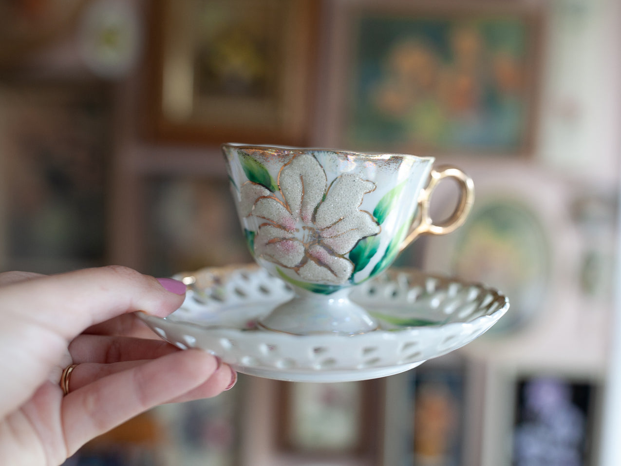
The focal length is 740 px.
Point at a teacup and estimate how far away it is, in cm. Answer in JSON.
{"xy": [332, 223], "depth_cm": 28.5}
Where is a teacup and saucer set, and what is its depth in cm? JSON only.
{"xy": [330, 270], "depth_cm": 29.5}
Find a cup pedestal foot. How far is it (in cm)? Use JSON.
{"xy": [319, 315], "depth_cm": 30.3}
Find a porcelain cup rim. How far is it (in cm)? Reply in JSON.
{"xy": [329, 150], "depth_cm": 27.8}
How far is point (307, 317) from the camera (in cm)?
30.1
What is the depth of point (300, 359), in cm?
24.0
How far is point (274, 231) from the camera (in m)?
0.29
